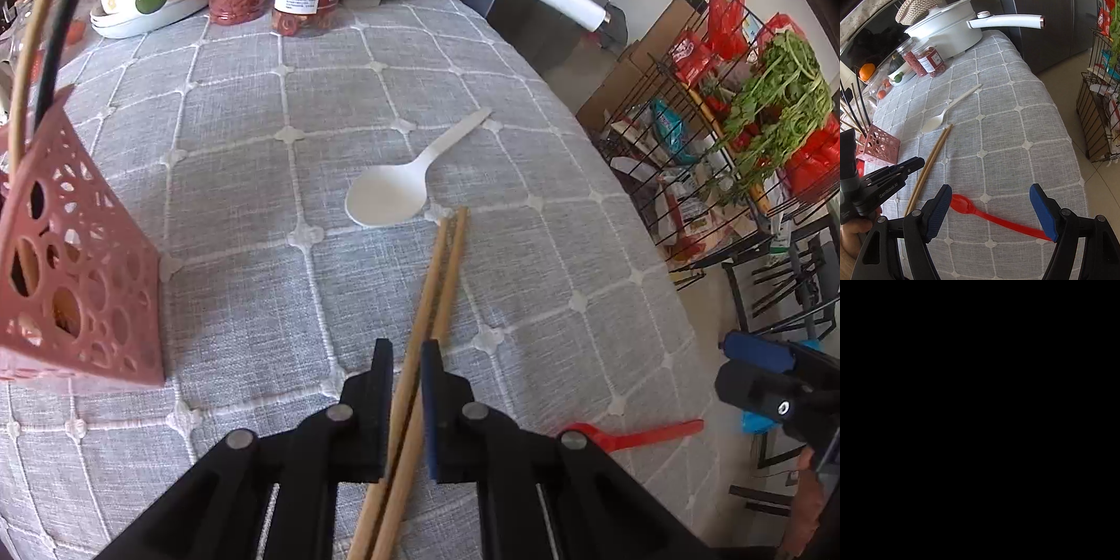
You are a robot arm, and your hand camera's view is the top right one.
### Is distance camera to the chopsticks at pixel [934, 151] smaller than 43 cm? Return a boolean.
true

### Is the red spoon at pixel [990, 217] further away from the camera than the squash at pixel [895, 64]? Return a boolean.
false

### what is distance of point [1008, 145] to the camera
20.1 cm

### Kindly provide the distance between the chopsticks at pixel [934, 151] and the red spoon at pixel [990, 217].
15.5 cm

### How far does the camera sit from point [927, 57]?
28.7 cm

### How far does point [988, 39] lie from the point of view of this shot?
35.6 cm

